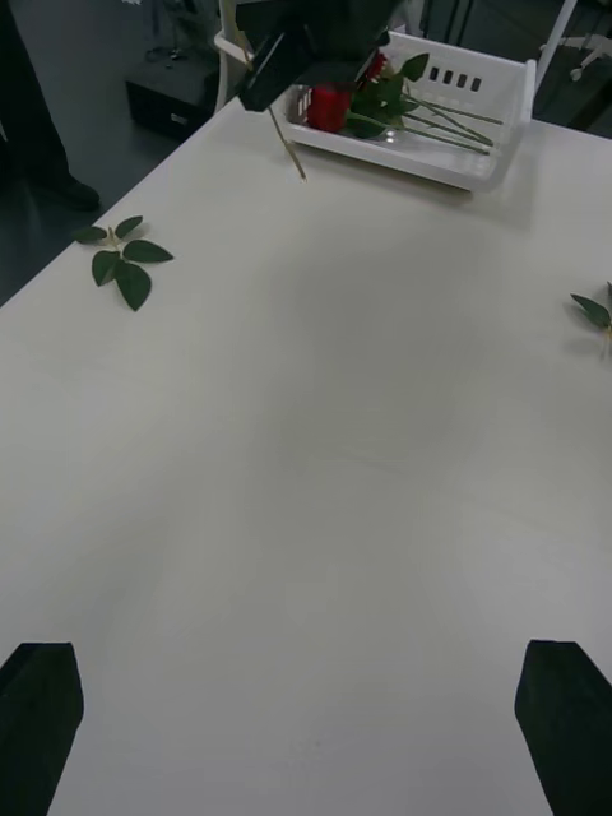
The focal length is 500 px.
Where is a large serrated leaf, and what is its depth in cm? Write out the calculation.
Location: (134, 250)
Endpoints: (124, 251), (166, 251)
Size in pixels = 166 - 124 = 42 px
Physical size ~ 4.9 cm
Depth = focal length * physical size / size in pixels = 500 * 4.9 / 42 = 58.3 cm
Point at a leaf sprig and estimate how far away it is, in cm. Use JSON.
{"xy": [133, 282], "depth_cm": 56.5}
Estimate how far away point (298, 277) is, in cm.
60.8
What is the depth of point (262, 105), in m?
0.377
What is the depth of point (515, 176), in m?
0.817
